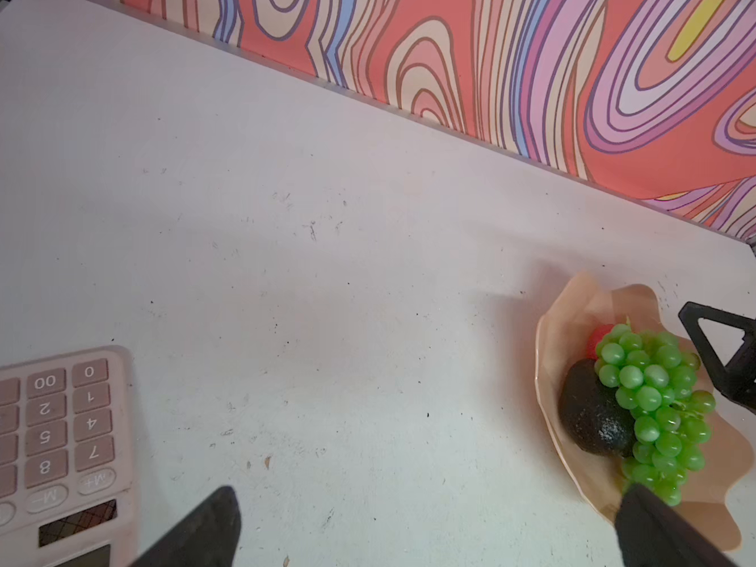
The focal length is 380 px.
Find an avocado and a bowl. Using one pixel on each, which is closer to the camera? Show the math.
Avocado: at (590, 419), depth ≈ 33.7 cm
Bowl: at (555, 336), depth ≈ 39.0 cm
Depths: 33.7 < 39.0
Closer: avocado
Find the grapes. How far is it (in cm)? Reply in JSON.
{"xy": [650, 406], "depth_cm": 32.0}
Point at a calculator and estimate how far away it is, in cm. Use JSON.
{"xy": [7, 460], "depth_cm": 21.2}
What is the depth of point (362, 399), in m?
0.324
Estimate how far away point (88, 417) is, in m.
0.235
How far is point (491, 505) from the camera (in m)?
0.325
